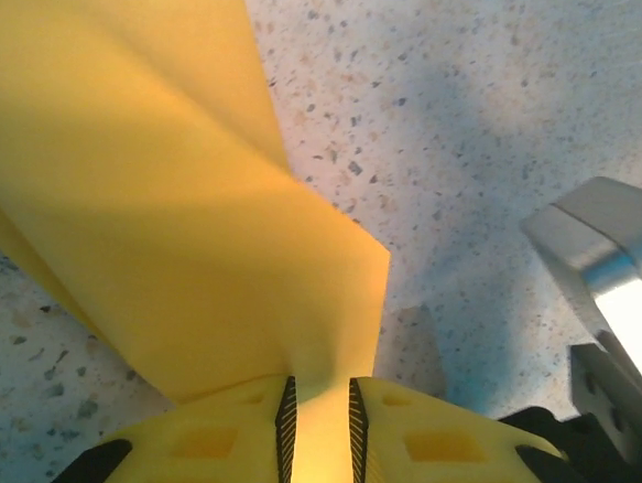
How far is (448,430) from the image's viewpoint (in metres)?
0.069

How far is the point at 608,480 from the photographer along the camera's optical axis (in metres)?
0.103

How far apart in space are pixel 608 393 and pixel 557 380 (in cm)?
10.2

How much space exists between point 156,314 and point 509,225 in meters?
0.147

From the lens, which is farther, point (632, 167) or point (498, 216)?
point (632, 167)

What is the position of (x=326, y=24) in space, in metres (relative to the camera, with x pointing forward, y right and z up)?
(0.109, 0.001, 0.055)

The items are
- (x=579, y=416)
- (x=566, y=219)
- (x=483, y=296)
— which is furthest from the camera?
(x=483, y=296)

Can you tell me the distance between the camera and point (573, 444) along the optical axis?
0.115 meters

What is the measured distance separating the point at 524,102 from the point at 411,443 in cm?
15.6

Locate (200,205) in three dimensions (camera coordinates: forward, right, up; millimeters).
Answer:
(75, -21, 6)

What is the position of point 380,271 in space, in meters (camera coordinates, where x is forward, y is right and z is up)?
(0.110, 0.015, -0.008)

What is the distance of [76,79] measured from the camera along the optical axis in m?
0.062

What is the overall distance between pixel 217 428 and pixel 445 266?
0.333 feet

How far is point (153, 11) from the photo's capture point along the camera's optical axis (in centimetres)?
7.1

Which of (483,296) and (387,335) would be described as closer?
(387,335)

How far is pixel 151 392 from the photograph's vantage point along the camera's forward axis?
0.288 feet

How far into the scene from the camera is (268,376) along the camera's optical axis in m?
0.088

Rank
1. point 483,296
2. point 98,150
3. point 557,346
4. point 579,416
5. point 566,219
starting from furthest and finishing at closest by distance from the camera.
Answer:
point 557,346
point 483,296
point 579,416
point 566,219
point 98,150

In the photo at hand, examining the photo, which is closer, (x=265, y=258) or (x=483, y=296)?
(x=265, y=258)

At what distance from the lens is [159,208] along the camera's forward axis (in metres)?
0.071

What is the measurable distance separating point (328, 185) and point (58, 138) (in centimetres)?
6.5

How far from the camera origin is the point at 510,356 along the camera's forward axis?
18.3 centimetres
